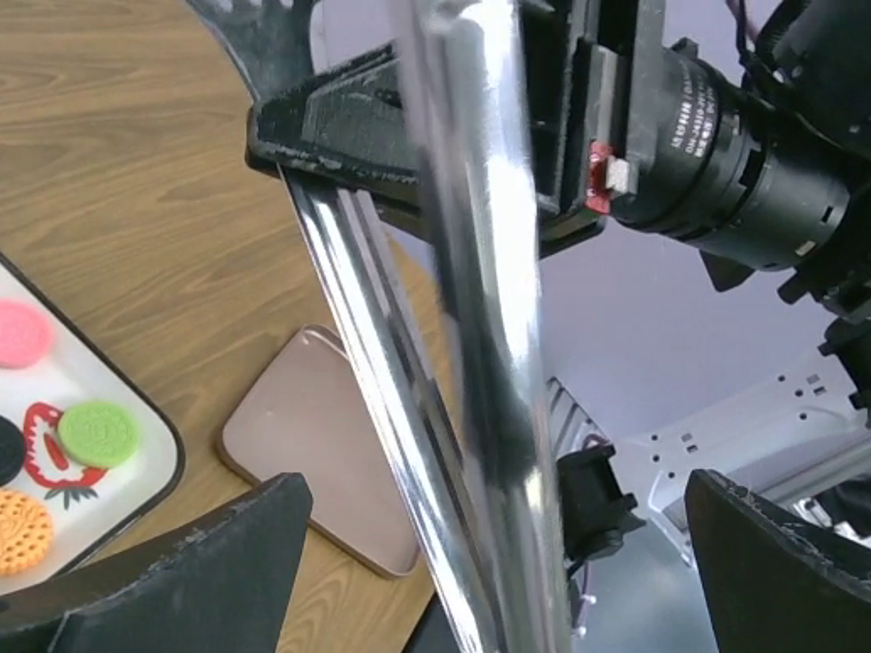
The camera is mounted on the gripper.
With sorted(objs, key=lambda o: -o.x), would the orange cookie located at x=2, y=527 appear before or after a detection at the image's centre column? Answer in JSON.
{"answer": "after"}
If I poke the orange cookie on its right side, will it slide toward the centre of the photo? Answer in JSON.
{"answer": "no"}
